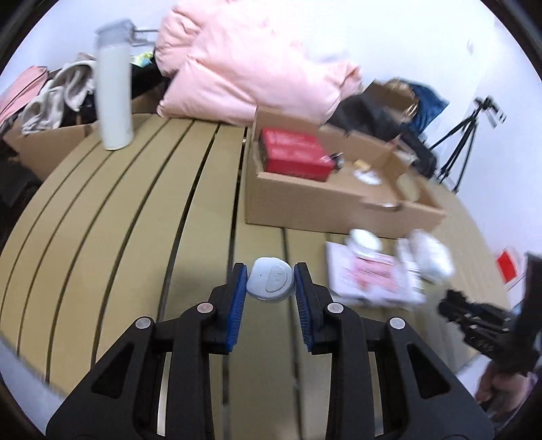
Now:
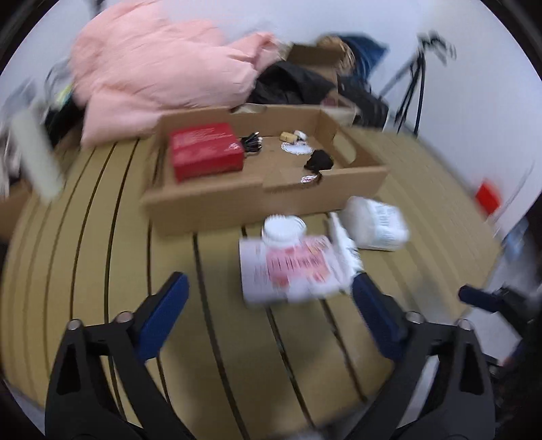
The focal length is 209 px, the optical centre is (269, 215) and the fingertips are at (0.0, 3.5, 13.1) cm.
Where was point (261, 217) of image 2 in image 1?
[344, 228]
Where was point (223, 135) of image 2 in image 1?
[314, 146]
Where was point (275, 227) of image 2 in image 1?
[362, 238]
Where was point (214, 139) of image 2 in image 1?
[307, 147]
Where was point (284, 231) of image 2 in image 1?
[368, 244]
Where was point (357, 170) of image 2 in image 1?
[424, 208]
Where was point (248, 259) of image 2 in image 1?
[337, 258]
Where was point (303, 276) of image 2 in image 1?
[378, 283]
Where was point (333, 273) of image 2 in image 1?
[399, 287]
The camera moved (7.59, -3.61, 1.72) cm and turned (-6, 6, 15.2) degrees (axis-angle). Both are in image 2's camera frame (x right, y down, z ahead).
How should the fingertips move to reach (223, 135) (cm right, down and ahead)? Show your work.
In image 1: (314, 146)
Lens distortion: too large to triangulate
Estimated depth ≈ 30.0 cm
Right of the camera ≈ -7.0 cm
Down from the camera ≈ -12.4 cm
From the fingertips = (right, down, depth) − fingertips = (-7.0, -12.4, 30.0) − (0.0, 3.5, 13.1) = (-7.0, -15.9, 16.9) cm
If I closed now, would that point be between the fingertips? no
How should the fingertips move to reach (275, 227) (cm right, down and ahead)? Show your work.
In image 1: (362, 238)
Lens distortion: too large to triangulate
Estimated depth ≈ 21.6 cm
Right of the camera = (x − centre x) × depth ÷ focal length = (275 − 269) × 21.6 ÷ 209 = 0.6 cm
Down from the camera = (y − centre y) × depth ÷ focal length = (227 − 215) × 21.6 ÷ 209 = 1.2 cm
From the fingertips = (right, down, depth) − fingertips = (0.6, 1.2, 21.6) − (0.0, 3.5, 13.1) = (0.6, -2.3, 8.5) cm
If I closed now, would that point be between the fingertips? no
